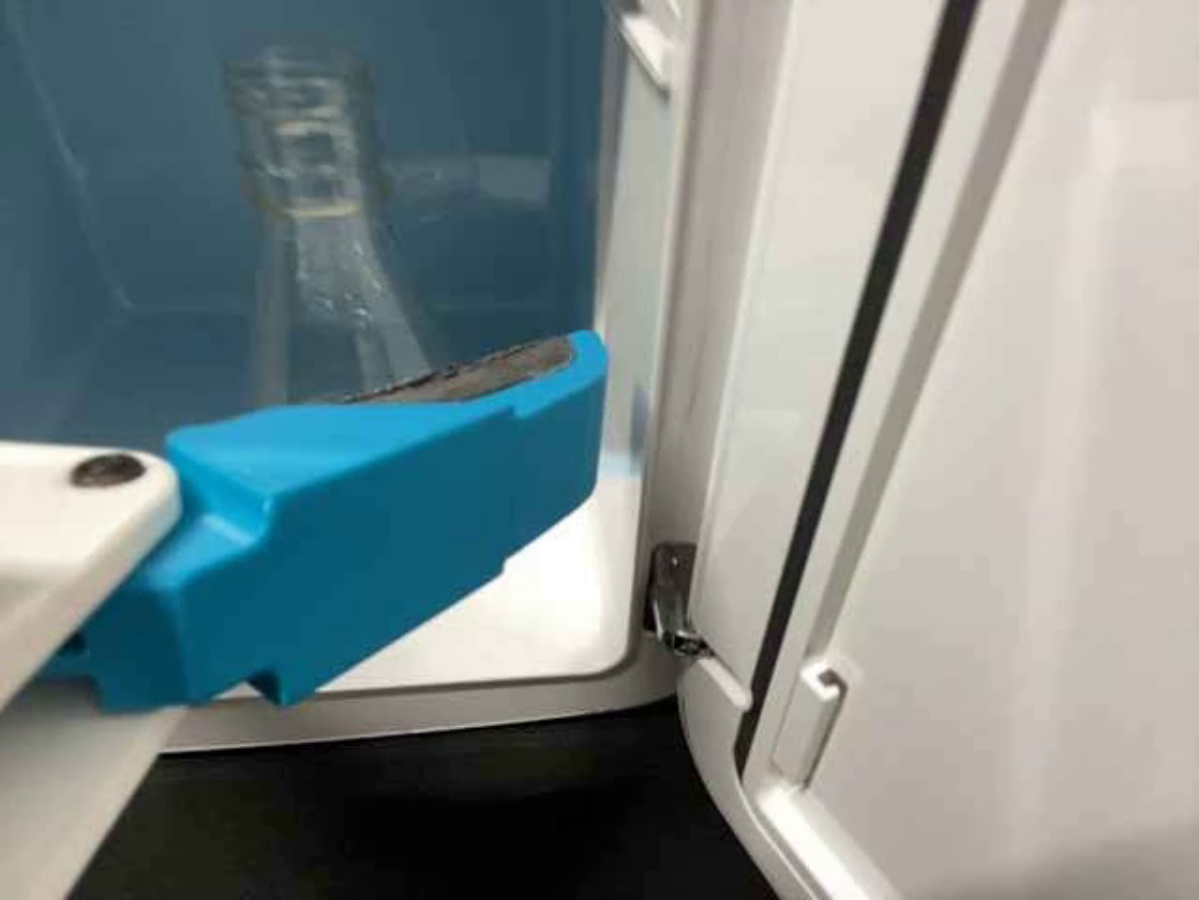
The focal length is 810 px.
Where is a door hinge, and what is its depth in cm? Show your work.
Location: (671, 561)
Edge pixels: (664, 544), (680, 654)
Apparent size = sqrt((680 - 664)**2 + (654 - 544)**2) = 111 px
True size ~ 2.8 cm
Distance = focal length * true size / apparent size = 810 * 2.8 / 111 = 20.4 cm
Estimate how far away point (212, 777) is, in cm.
23.7
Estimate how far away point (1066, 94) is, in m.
0.097
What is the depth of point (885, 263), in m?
0.121
